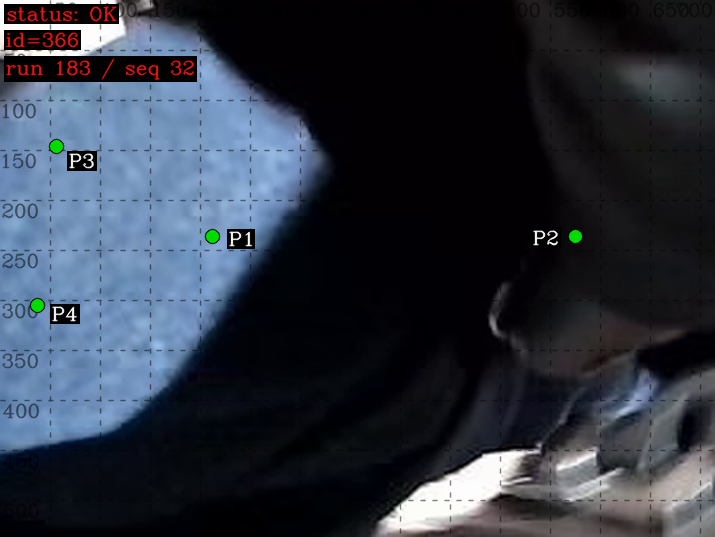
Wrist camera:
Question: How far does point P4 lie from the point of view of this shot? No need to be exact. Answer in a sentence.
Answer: The estimated depth of point P4 from the camera is 8 cm.

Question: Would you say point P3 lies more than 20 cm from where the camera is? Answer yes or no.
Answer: no

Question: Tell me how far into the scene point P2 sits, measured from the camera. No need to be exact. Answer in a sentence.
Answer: In this image, the depth of point P2 is roughly 9 cm.

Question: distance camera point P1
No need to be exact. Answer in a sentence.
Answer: Measured from the camera, point P1 is 8 cm away.

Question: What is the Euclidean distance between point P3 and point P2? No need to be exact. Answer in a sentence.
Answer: The straight-line distance between point P3 and point P2 is 6 cm.

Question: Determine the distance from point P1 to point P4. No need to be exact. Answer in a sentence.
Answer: Going straight from point P1 to point P4 covers 2 cm.

